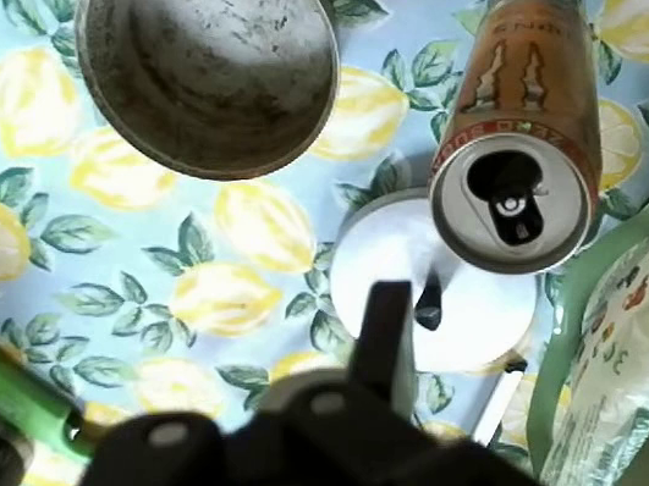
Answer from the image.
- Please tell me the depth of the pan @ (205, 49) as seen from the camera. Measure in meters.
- 0.619 meters.
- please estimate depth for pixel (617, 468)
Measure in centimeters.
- 45.7 centimeters.
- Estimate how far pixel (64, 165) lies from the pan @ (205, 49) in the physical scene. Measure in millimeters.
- 151 millimeters.
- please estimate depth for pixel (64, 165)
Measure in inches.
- 27.4 inches.
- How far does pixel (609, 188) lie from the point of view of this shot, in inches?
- 23.8 inches.
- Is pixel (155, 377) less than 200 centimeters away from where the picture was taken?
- Yes.
